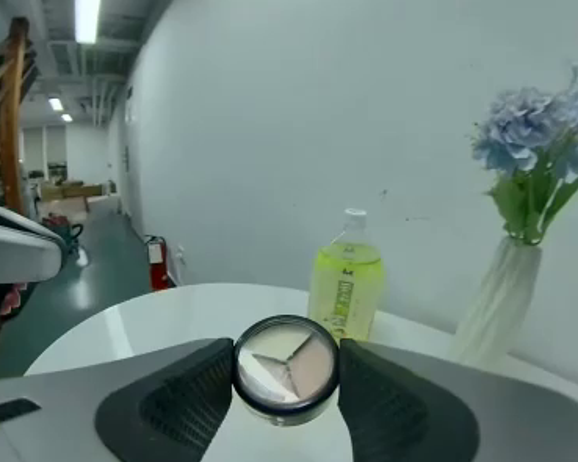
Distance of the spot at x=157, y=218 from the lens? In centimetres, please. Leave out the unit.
184.2
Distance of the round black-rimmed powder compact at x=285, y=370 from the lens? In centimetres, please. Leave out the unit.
10.5
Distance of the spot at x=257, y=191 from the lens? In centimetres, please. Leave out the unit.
75.0
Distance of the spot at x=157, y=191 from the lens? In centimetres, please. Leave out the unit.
172.8
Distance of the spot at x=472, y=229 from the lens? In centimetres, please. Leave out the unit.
33.8
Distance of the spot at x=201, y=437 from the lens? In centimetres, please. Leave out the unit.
7.3
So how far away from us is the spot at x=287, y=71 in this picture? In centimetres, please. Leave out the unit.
57.3
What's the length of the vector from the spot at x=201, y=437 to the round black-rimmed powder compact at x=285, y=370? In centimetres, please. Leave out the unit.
4.8
